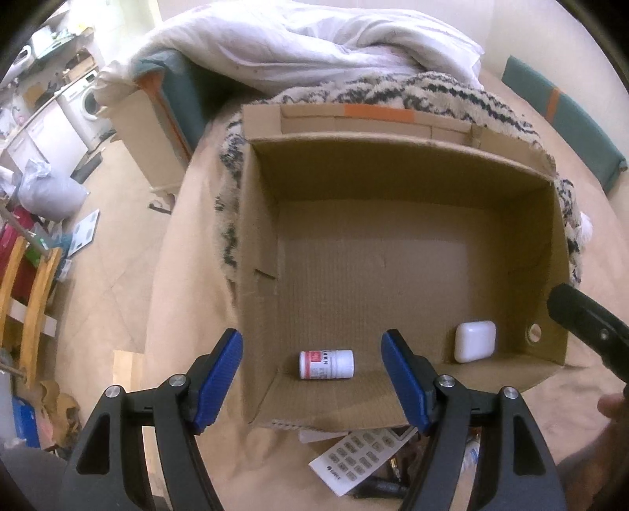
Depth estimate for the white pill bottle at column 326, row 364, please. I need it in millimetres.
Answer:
The camera is 199 mm from the white pill bottle at column 326, row 364.
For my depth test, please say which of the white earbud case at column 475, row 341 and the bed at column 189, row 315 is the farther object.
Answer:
the bed
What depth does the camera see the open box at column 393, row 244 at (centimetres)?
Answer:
The depth is 23.7 cm.
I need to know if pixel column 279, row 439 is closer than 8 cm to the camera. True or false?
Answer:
False
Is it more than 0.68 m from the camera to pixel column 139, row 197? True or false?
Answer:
True
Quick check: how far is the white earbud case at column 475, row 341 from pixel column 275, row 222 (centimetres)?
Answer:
I get 23.9 cm.
